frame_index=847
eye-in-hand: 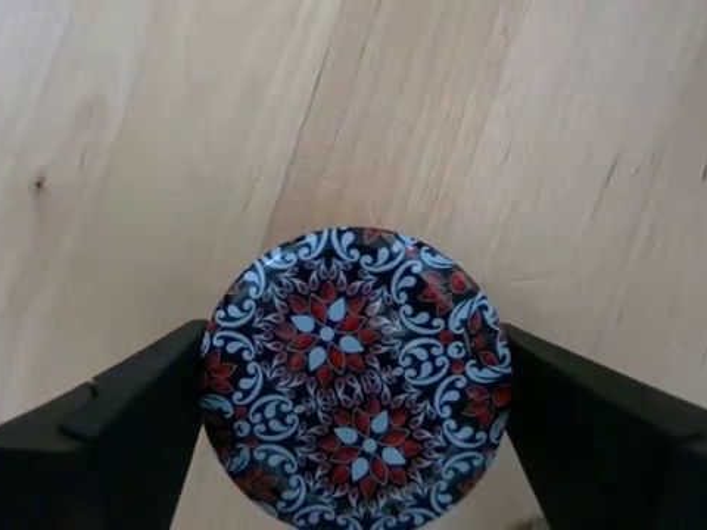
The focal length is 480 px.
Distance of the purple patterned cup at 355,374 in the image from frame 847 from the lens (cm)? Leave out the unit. 9.2
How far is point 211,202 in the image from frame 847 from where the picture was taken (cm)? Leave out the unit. 12.8
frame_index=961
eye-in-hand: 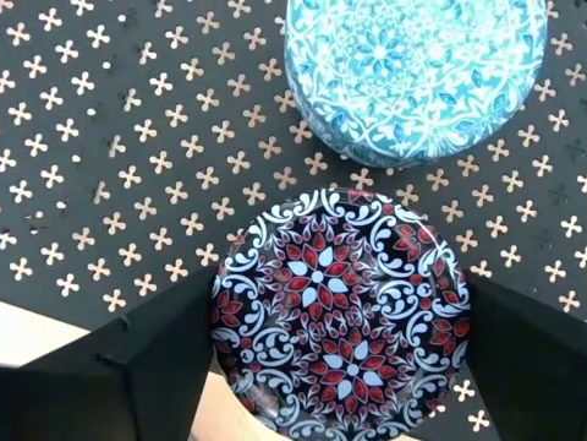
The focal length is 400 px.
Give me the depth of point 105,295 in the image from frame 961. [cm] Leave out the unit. 13.3
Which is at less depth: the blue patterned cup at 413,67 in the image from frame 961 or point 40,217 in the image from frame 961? blue patterned cup at 413,67 in the image from frame 961
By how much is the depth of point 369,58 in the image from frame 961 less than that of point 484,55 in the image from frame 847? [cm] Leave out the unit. 3.9
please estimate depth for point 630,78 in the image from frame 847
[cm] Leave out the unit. 13.4
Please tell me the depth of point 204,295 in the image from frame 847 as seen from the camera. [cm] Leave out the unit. 12.8
